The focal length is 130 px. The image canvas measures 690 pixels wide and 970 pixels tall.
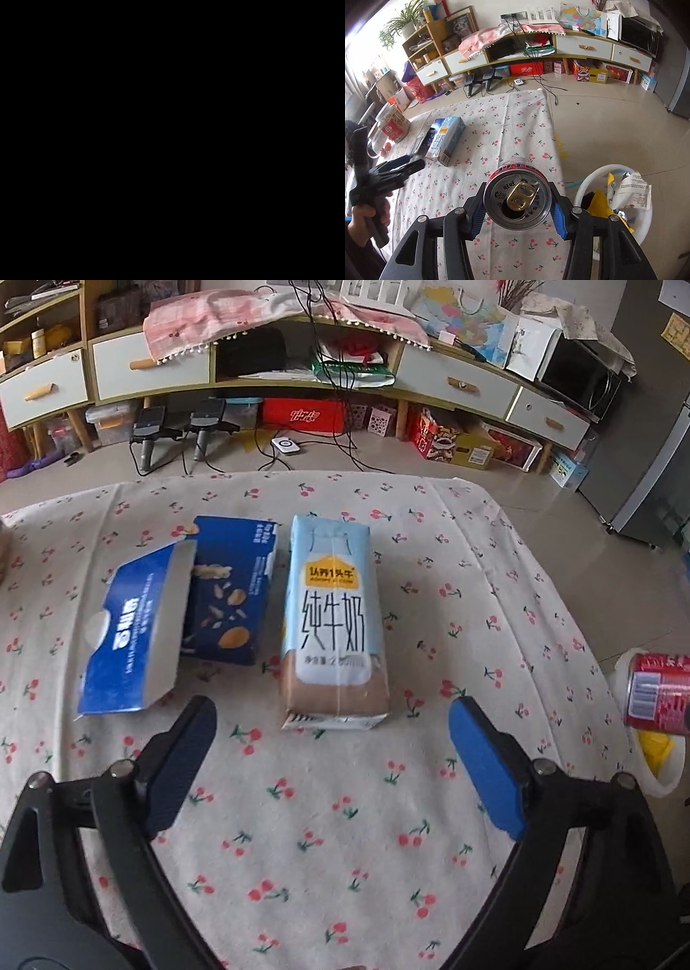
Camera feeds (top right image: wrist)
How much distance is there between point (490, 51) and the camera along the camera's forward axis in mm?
828

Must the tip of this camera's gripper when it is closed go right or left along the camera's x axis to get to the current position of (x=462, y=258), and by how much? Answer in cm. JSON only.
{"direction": "left", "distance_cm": 2.6}

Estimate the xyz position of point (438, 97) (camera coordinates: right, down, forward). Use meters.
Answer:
(-0.868, -0.591, 1.164)

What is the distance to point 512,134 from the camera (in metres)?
0.271

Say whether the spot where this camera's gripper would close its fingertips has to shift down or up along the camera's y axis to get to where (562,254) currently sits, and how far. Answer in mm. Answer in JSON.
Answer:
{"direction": "down", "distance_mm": 116}

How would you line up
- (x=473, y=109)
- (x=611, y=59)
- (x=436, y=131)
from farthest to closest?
(x=611, y=59)
(x=473, y=109)
(x=436, y=131)

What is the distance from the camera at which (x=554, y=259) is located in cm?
14.3

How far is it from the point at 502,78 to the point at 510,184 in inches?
43.84

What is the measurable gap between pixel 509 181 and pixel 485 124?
0.235 meters

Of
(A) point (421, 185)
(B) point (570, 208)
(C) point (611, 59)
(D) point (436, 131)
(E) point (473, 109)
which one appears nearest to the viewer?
(B) point (570, 208)

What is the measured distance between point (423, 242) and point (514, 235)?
0.157 m

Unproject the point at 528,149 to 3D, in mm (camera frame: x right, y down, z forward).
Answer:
(20, -4, 251)

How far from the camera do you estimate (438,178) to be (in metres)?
0.250

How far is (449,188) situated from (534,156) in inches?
7.00

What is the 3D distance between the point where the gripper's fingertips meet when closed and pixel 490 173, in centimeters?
11.7

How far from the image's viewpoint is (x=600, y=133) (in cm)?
60.0

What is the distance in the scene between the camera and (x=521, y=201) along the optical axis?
0.093 meters

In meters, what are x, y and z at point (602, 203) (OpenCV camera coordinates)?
(0.167, 0.102, 0.213)

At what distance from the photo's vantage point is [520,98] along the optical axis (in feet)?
1.090

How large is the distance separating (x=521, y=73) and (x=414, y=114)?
4.097 ft

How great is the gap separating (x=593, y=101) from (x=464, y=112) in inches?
30.94

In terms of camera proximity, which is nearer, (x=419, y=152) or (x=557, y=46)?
(x=419, y=152)

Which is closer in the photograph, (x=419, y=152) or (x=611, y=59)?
(x=419, y=152)

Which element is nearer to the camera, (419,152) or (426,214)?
(426,214)

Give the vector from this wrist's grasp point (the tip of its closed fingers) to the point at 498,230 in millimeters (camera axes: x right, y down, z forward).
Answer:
(-31, 86, 50)

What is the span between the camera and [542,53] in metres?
0.755

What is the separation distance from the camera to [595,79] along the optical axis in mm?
817
